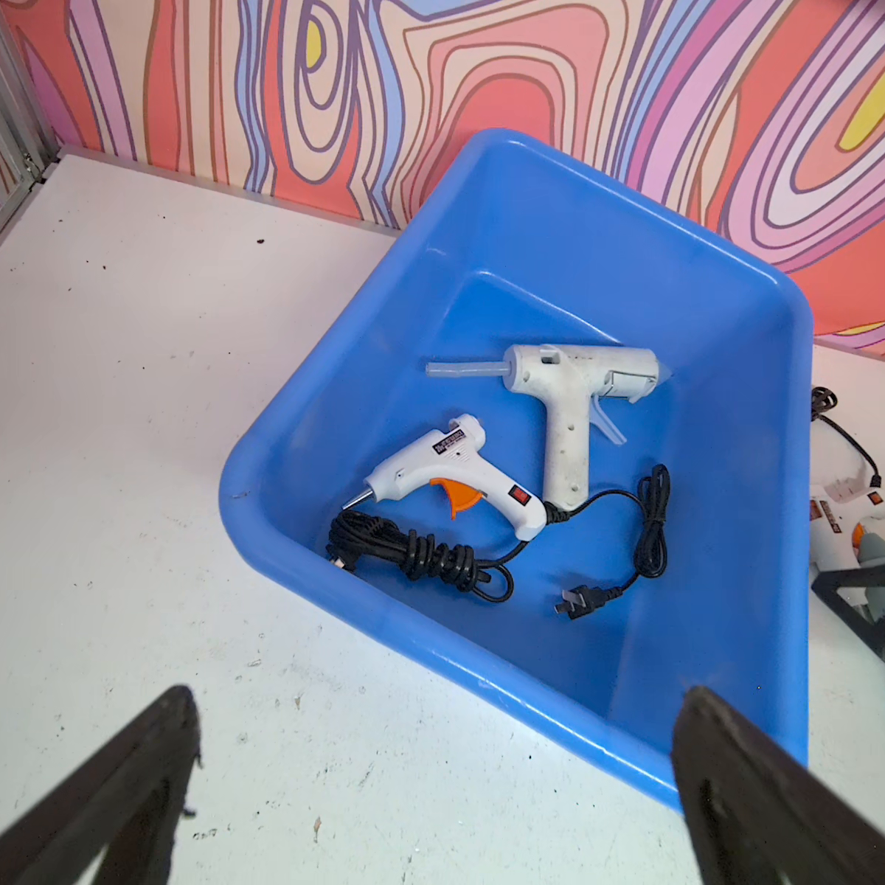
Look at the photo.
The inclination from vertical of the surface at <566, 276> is 9 deg.
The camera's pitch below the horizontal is 59 deg.
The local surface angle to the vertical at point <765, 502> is 8 deg.
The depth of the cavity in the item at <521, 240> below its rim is 0.125 metres.
